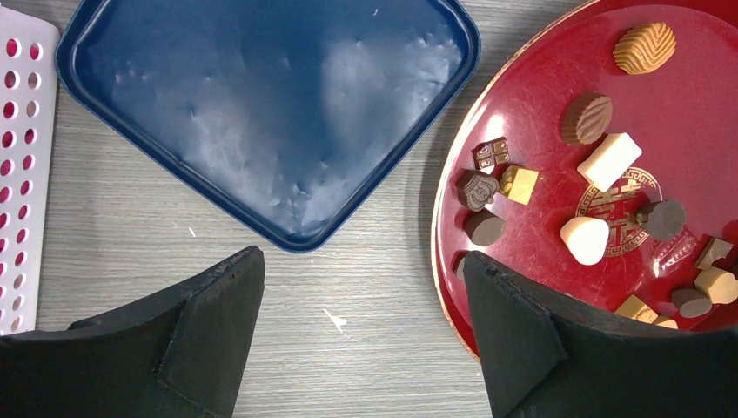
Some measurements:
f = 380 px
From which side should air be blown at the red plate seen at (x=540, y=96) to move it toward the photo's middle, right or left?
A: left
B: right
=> B
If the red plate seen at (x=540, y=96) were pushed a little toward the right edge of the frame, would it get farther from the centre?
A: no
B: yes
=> B
